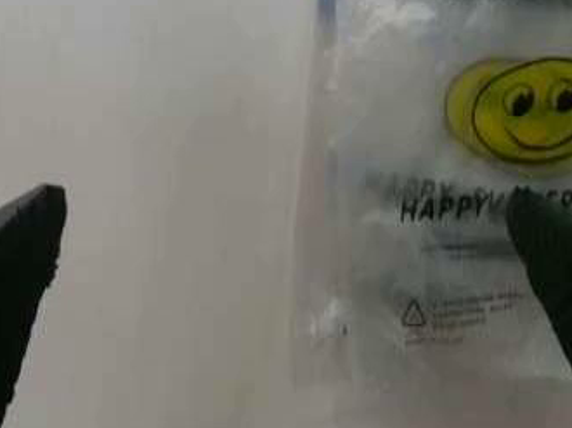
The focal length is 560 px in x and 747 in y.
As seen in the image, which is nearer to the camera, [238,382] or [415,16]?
[415,16]

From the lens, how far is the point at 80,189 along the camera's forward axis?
1.562 feet

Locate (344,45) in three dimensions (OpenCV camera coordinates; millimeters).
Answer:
(44, -97, 441)

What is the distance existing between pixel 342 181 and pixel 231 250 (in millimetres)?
111

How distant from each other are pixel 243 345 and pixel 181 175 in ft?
0.446

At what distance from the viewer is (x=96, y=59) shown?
1.470 feet

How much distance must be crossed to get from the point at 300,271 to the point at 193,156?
12.3 cm

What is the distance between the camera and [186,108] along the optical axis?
464mm

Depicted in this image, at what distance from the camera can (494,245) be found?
0.470m

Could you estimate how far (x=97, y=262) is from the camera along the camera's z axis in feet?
1.626

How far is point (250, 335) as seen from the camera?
0.526 metres

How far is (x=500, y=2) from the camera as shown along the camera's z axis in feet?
1.415

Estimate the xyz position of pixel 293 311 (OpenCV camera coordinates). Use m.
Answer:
(0.006, 0.066, 0.521)

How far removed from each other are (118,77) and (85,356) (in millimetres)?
203

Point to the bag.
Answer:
(536, 96)

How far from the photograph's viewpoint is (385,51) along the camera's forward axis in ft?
1.440
